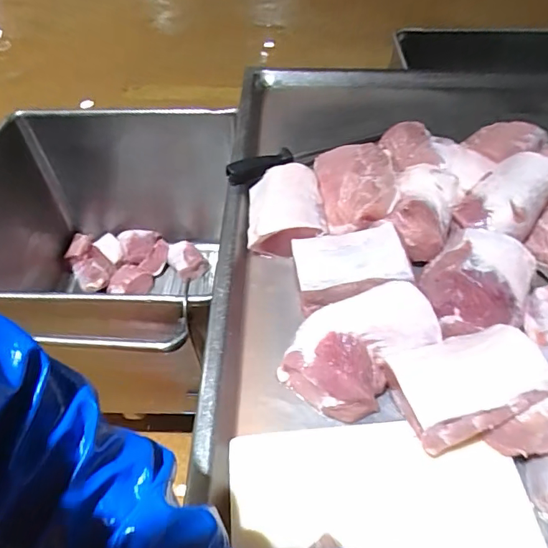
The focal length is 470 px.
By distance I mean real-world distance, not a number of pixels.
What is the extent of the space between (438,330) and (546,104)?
2.268 feet

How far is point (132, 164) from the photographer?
142.3cm

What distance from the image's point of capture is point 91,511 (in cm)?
33.0

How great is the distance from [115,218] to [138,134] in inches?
13.42

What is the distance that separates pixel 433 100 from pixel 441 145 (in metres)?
0.285

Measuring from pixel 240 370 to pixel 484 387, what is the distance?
290mm

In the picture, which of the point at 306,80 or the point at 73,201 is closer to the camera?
the point at 306,80

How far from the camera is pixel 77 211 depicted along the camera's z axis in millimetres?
1561

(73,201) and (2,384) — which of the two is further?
(73,201)

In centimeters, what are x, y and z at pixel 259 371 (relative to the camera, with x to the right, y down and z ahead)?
(-1.9, 12.5, 60.8)

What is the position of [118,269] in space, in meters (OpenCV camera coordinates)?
(-0.486, -0.013, 1.475)

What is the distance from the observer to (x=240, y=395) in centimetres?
59.5

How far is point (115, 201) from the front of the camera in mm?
1528

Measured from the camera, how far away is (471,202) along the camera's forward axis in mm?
684

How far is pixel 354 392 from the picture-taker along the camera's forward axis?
54.2 centimetres

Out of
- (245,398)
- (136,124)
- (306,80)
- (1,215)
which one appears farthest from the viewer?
(1,215)

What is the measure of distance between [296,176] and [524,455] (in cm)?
47.6

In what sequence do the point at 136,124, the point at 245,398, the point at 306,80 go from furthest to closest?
1. the point at 136,124
2. the point at 306,80
3. the point at 245,398

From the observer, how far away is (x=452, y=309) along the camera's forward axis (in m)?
0.576

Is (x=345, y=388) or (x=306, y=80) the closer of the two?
(x=345, y=388)

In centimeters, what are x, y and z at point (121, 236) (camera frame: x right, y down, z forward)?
(-49.6, -12.0, 153.4)

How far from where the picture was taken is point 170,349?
2.770ft

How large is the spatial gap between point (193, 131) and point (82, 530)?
111.9 centimetres
